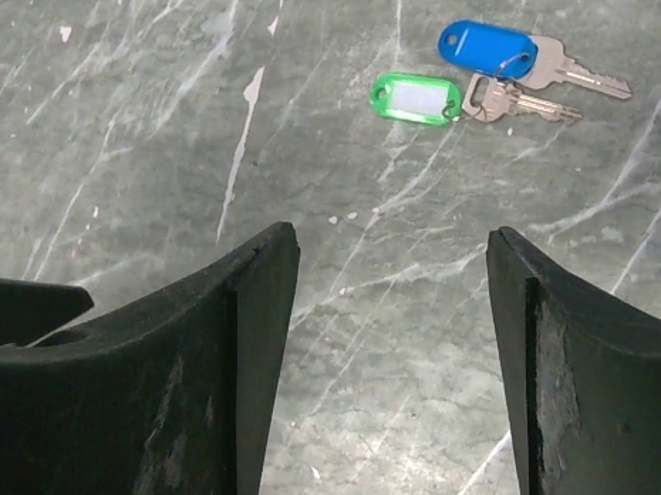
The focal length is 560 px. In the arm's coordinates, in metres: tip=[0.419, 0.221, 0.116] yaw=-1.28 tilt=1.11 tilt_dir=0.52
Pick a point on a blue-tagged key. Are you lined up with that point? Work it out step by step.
Blue-tagged key: at (479, 47)
Where the gripper would land if it went straight down: (505, 247)
Error right in the picture ≈ -0.008 m
Error up in the picture ≈ 0.091 m
Picture right, in the arm's axes = (cos(yaw), sin(yaw)) = (cos(-1.28), sin(-1.28)) = (0.287, -0.958)
Picture up, in the arm's axes = (-sin(yaw), cos(yaw)) = (0.958, 0.287)
Move = error right × picture right + error up × picture up = -0.008 × (0.287, -0.958) + 0.091 × (0.958, 0.287) = (0.085, 0.034) m
New position = tip + move = (0.419, 0.221) + (0.085, 0.034) = (0.504, 0.255) m
Length of the move = √(0.085² + 0.034²) = 0.092 m
Lined up (within 0.02 m)? 0.092 ≥ 0.02, so no
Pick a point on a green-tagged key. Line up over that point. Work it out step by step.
Green-tagged key: at (422, 100)
Where the gripper would land if it went straight down: (505, 247)
Error right in the picture ≈ -0.038 m
Error up in the picture ≈ 0.070 m
Picture right, in the arm's axes = (cos(yaw), sin(yaw)) = (cos(-1.28), sin(-1.28)) = (0.287, -0.958)
Picture up, in the arm's axes = (-sin(yaw), cos(yaw)) = (0.958, 0.287)
Move = error right × picture right + error up × picture up = -0.038 × (0.287, -0.958) + 0.070 × (0.958, 0.287) = (0.056, 0.056) m
New position = tip + move = (0.419, 0.221) + (0.056, 0.056) = (0.475, 0.277) m
Length of the move = √(0.056² + 0.056²) = 0.079 m
Already lined up (within 0.02 m)? 0.079 ≥ 0.02, so no
